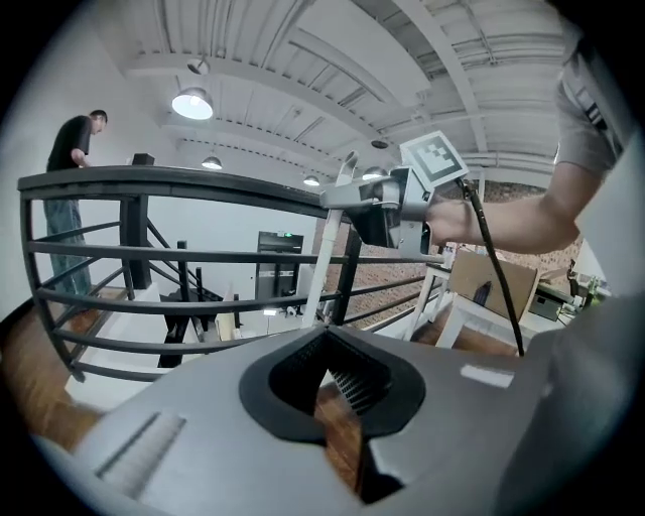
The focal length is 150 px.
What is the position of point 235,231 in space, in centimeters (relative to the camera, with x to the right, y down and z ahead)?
(-322.2, -84.1, 508.3)

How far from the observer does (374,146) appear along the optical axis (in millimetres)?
2354

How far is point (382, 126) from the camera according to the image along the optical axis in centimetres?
239.9

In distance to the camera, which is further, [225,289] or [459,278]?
[225,289]

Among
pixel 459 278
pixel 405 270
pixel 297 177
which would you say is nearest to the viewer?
pixel 459 278

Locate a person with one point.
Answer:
(74, 152)

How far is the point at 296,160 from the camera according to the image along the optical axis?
5171 millimetres

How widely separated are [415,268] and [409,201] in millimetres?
3785

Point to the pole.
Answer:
(319, 265)

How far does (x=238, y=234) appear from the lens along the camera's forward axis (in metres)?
5.175

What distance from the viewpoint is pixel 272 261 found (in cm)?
50.6

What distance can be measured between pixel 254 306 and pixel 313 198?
44.3cm

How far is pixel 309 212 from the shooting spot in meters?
0.527

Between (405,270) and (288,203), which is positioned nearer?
(288,203)

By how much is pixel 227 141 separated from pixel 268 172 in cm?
182.9

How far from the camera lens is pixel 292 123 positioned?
9.137ft

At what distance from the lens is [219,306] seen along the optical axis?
436mm

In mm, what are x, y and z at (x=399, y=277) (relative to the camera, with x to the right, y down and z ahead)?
(1949, 601, 3617)

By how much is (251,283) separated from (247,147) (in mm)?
5171
